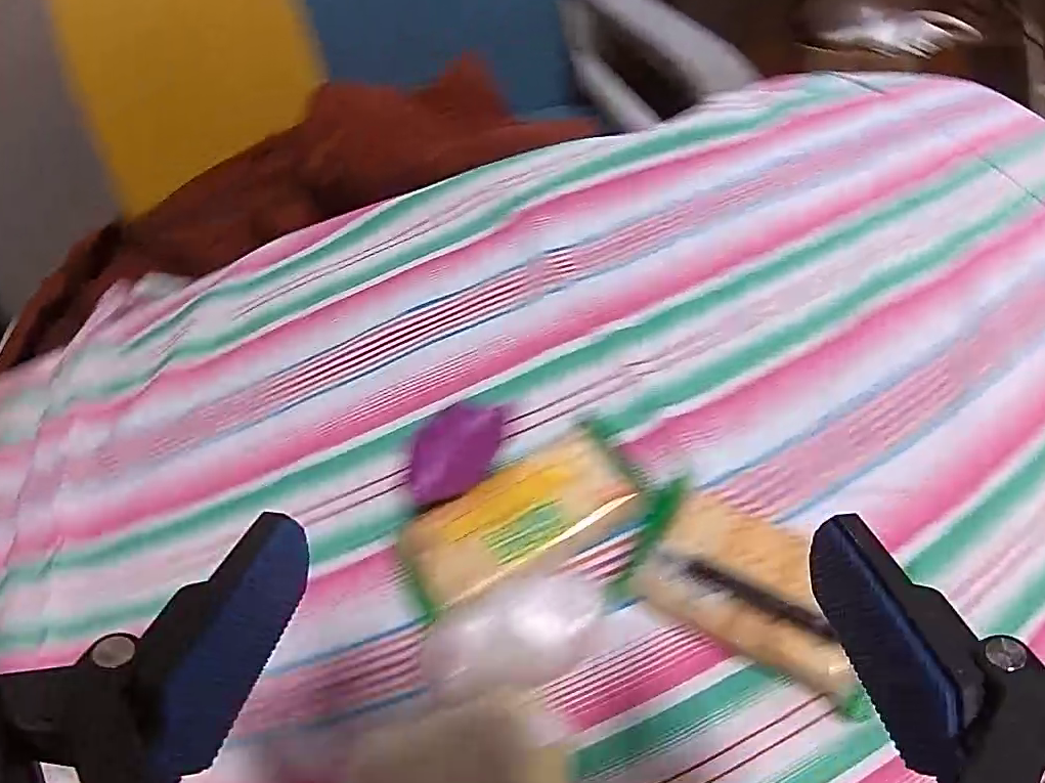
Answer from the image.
In the camera image, which way does the gripper travel when it goes straight from the yellow-green packet at pixel column 530, row 525 over to the flat yellow packet at pixel column 745, row 602: left or right? right
Discarding the one that sits lower in the picture, which of the flat yellow packet at pixel column 745, row 602 or the purple sachet at pixel column 459, row 443 is kept? the purple sachet
Put a dot at the midpoint of the flat yellow packet at pixel column 745, row 602 and the purple sachet at pixel column 459, row 443: is the flat yellow packet at pixel column 745, row 602 to the dot's left or right? right
If y coordinates were measured upward from the bottom edge of the photo, which of the flat yellow packet at pixel column 745, row 602 or the purple sachet at pixel column 459, row 443 would have the larger y? the purple sachet
